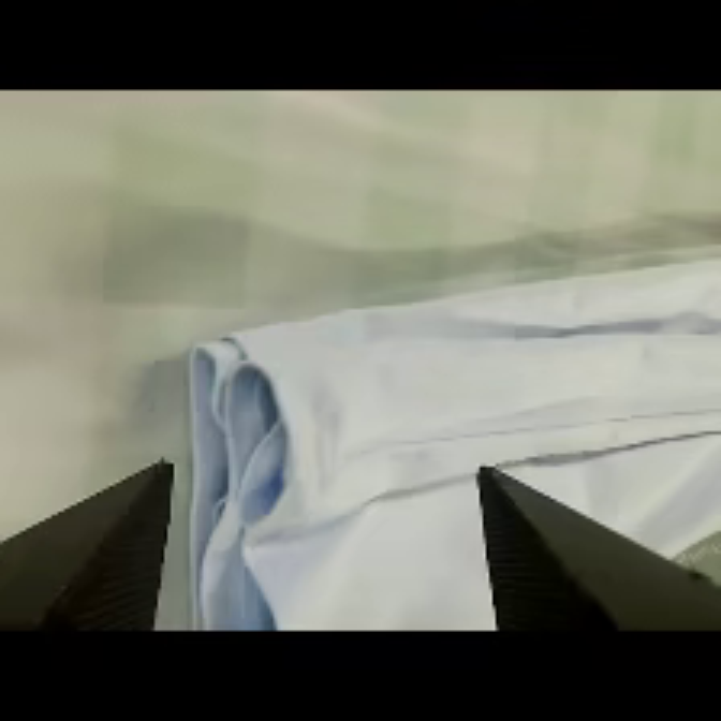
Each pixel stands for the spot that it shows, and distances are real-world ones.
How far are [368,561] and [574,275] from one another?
0.455 ft

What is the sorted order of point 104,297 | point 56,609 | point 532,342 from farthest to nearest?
1. point 532,342
2. point 104,297
3. point 56,609

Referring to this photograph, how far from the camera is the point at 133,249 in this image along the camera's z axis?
7.06 inches

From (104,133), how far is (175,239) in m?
0.029

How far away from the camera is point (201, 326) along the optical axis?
0.196m

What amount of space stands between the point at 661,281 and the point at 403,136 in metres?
0.172

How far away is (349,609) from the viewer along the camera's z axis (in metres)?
0.262

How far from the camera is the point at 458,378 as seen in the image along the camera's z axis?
0.268m

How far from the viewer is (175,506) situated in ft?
0.669

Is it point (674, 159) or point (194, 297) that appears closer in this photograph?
point (194, 297)

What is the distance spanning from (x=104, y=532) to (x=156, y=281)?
0.104m

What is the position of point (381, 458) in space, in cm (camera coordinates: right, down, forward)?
(1.5, 2.8, 24.9)

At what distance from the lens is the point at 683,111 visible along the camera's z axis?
332 millimetres

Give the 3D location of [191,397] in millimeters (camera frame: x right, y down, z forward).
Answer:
(-36, 6, 196)

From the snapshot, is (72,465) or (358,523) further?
(358,523)

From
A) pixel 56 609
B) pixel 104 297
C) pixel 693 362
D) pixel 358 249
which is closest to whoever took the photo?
pixel 56 609

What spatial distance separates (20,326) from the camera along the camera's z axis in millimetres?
166

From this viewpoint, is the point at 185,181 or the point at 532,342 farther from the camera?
the point at 532,342

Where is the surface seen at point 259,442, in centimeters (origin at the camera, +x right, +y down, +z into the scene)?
(-1.8, 1.6, 17.9)

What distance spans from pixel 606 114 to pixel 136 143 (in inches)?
7.70

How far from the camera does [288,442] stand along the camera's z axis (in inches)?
6.79

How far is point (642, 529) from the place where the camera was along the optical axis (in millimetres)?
406

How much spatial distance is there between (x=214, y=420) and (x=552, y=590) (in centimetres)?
11.8
